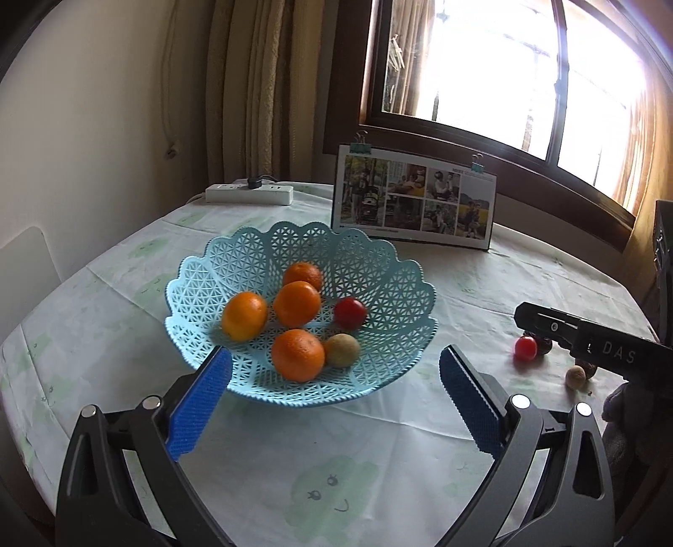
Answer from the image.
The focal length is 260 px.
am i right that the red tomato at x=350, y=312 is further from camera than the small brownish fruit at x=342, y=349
yes
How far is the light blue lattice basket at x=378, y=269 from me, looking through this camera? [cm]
About 26.2 cm from the camera.
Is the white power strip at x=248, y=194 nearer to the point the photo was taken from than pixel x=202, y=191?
yes
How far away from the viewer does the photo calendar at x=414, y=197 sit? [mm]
I'd say 386 mm.
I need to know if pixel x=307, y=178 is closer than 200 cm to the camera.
yes
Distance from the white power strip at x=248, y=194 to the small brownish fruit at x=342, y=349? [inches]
It's about 15.8 in.
